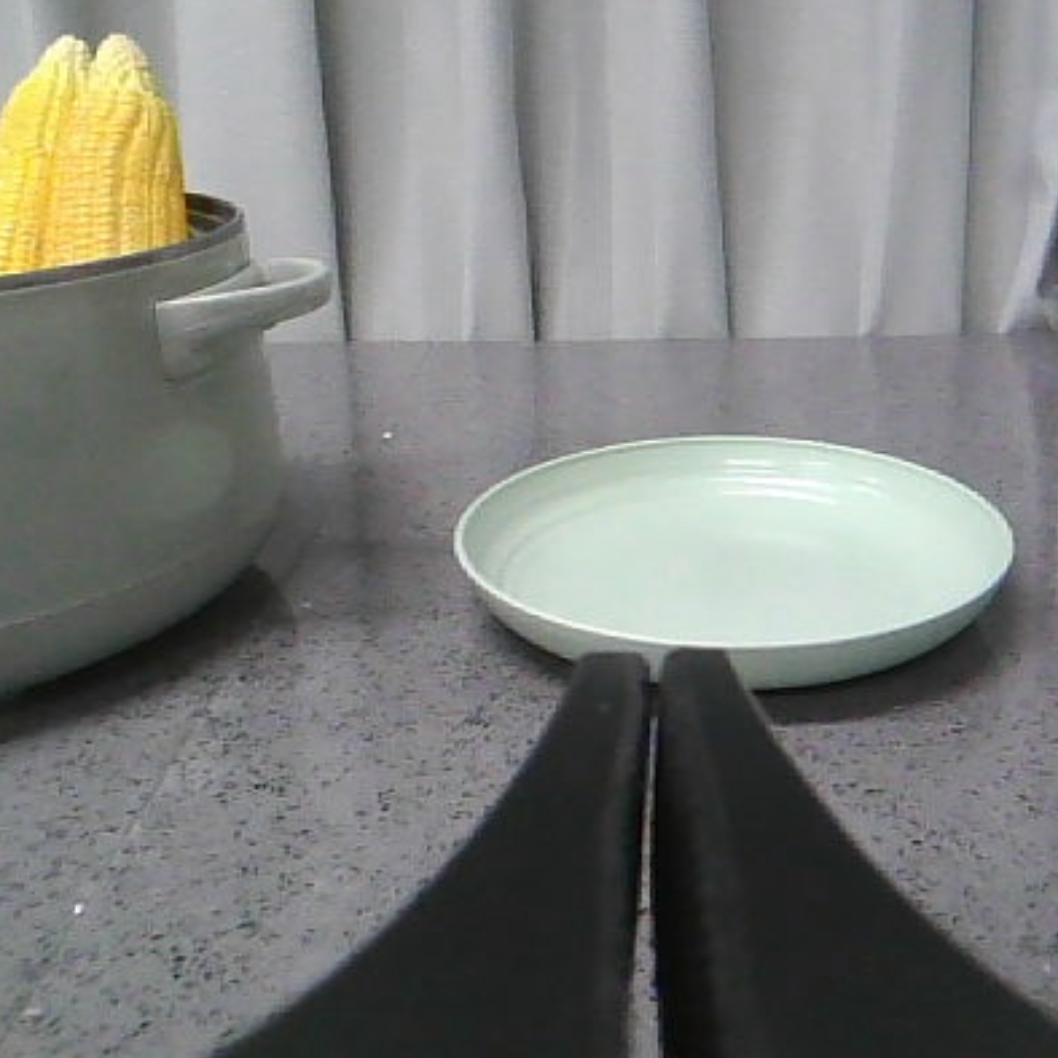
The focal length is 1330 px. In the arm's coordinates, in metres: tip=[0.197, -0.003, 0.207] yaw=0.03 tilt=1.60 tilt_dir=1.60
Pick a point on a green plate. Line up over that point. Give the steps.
Green plate: at (814, 559)
Spot straight below the gripper: below the image
Error right in the image ≈ 0.058 m
Error up in the image ≈ 0.351 m
Image right, in the arm's axes = (cos(yaw), sin(yaw)) = (cos(0.03), sin(0.03)) = (1.000, 0.030)
Image up, in the arm's axes = (-sin(yaw), cos(yaw)) = (-0.030, 1.000)
Move = error right × image right + error up × image up = 0.058 × (1.000, 0.030) + 0.351 × (-0.030, 1.000) = (0.047, 0.353) m
Goal = tip + move = (0.197, -0.003) + (0.047, 0.353) = (0.244, 0.350) m
Length of the move = √(0.047² + 0.353²) = 0.356 m
Lined up before the move (within 0.02 m)? 0.356 ≥ 0.02, so no
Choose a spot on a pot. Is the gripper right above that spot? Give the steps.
Pot: at (41, 457)
Spot straight below the gripper: below the image
Error right in the image ≈ -0.175 m
Error up in the image ≈ 0.255 m
Image right, in the arm's axes = (cos(yaw), sin(yaw)) = (cos(0.03), sin(0.03)) = (1.000, 0.030)
Image up, in the arm's axes = (-sin(yaw), cos(yaw)) = (-0.030, 1.000)
Move = error right × image right + error up × image up = -0.175 × (1.000, 0.030) + 0.255 × (-0.030, 1.000) = (-0.183, 0.250) m
Goal = tip + move = (0.197, -0.003) + (-0.183, 0.250) = (0.014, 0.247) m
Length of the move = √((-0.183)² + 0.250²) = 0.310 m
Lined up (within 0.02 m)? 0.310 ≥ 0.02, so no
